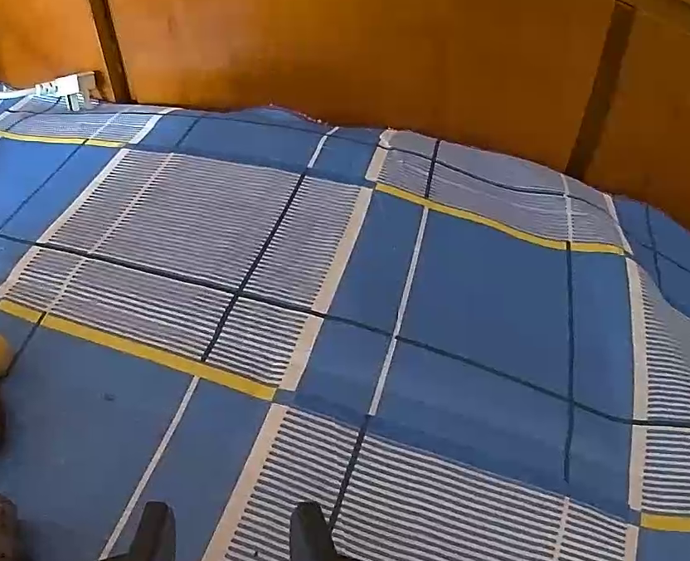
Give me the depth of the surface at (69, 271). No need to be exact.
252 mm

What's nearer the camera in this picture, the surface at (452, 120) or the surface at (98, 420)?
The surface at (98, 420)

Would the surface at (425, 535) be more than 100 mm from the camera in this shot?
Yes

